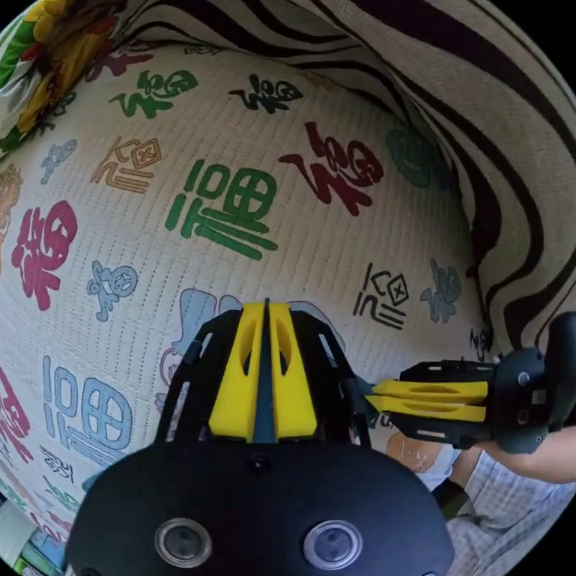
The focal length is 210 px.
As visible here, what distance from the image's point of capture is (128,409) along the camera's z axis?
13.8 centimetres

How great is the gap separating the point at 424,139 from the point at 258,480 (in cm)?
41.6

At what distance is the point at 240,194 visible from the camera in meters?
0.18

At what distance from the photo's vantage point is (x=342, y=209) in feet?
0.67

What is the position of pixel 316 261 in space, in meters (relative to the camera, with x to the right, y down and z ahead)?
(0.026, -0.024, 0.193)

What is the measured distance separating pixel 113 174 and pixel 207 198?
108 millimetres

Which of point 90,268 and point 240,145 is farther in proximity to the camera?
point 240,145

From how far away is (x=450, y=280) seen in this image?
23.8 cm

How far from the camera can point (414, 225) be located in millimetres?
227

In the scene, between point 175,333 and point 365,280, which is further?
point 365,280

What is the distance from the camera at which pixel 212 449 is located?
44 mm

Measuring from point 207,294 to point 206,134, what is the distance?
164mm

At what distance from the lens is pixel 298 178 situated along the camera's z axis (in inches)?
7.64

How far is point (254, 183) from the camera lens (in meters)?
0.18

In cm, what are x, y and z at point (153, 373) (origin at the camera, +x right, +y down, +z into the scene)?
(-11.6, 7.3, 14.8)

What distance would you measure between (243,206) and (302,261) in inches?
2.87

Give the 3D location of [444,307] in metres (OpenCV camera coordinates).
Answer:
(0.204, 0.022, 0.232)

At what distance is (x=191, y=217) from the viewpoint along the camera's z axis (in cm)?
16.6

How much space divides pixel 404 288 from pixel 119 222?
0.970 ft

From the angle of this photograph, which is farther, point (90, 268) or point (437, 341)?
point (437, 341)

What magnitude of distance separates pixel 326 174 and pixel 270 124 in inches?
3.30
